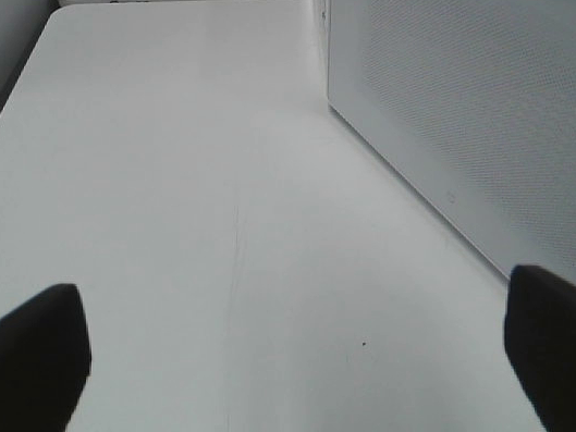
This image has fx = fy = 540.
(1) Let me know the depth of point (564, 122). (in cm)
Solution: 28.7 centimeters
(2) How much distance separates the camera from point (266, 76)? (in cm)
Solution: 56.8 centimeters
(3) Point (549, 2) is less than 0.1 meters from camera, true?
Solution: No
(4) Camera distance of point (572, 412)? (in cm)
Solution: 9.9 centimeters
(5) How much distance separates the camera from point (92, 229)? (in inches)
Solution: 17.7 inches
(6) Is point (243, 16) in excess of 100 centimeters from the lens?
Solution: No
